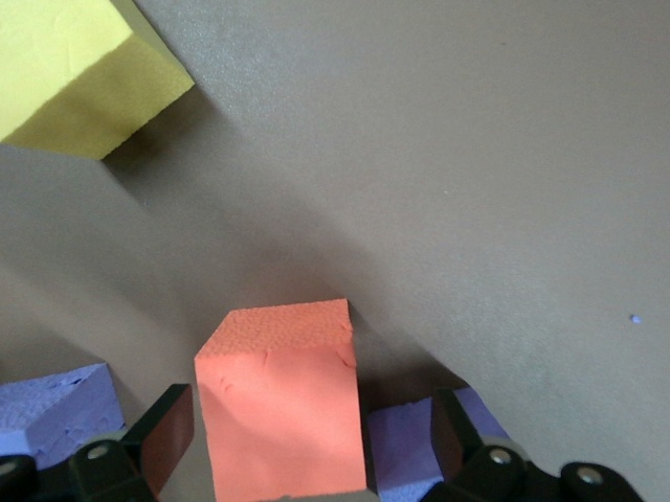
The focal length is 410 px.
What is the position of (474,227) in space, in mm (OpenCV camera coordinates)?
(68, -14, 201)

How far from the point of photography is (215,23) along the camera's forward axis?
184 mm

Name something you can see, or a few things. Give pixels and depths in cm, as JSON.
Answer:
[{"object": "orange block", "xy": [280, 403], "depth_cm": 15.1}]

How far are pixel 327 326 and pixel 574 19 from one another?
7.13 inches

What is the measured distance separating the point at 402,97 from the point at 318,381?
0.437 feet

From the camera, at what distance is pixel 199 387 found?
0.150 metres

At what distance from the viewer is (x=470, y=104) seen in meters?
0.192

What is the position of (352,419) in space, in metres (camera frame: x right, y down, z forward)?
(0.005, 0.062, 0.152)

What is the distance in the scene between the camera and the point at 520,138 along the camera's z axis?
0.195 metres

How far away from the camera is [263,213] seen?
0.650ft

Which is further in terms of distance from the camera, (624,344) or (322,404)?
(624,344)

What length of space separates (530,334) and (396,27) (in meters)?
0.166

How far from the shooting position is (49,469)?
0.105 m

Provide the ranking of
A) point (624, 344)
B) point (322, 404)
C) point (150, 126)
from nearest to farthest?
point (322, 404)
point (150, 126)
point (624, 344)

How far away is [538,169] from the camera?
19.7 cm

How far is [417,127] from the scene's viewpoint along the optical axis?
19.3 centimetres

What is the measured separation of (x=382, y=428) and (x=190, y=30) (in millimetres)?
210

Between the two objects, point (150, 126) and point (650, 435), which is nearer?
point (150, 126)
